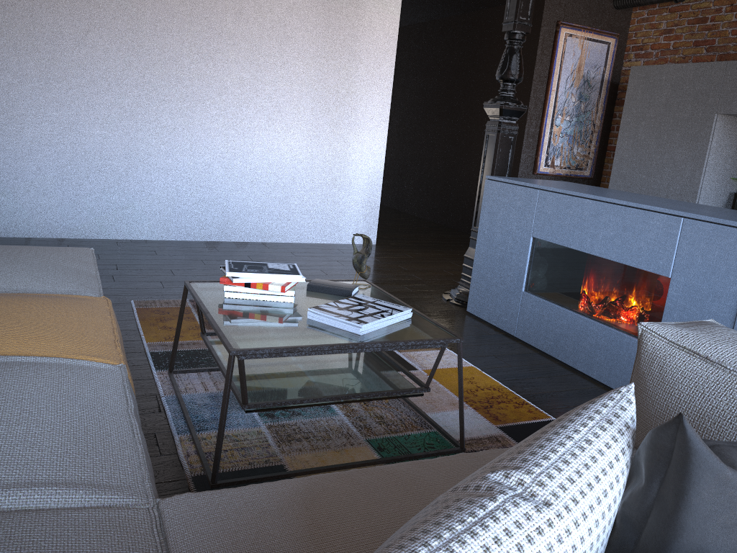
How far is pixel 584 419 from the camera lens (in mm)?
727

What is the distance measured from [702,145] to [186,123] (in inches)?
159

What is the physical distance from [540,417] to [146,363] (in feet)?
5.28

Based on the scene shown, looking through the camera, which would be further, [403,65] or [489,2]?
[403,65]

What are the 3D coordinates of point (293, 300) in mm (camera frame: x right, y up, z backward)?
(-268, -71, -2270)

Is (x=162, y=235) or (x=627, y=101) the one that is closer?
(x=162, y=235)

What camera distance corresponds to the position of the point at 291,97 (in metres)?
5.27

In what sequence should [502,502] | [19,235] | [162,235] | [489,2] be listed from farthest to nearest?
[489,2] → [162,235] → [19,235] → [502,502]

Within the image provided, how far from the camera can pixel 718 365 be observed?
135 centimetres

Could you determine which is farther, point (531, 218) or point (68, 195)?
point (68, 195)

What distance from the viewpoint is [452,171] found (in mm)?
7508

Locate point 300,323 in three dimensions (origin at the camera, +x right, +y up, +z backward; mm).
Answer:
(-217, -137, -2041)

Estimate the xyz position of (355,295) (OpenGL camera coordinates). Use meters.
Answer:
(-0.05, -0.05, -2.31)

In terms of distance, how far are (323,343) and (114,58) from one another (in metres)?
3.73

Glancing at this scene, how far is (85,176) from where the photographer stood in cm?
477

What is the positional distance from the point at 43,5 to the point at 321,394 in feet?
12.7

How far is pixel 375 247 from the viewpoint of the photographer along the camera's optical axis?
5.79 meters

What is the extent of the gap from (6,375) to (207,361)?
1.29m

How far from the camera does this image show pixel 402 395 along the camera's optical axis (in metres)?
2.09

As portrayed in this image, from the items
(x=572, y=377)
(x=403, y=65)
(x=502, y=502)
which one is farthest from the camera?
(x=403, y=65)

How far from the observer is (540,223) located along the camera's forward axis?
3.29 m

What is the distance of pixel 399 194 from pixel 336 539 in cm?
787

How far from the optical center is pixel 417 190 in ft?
27.1
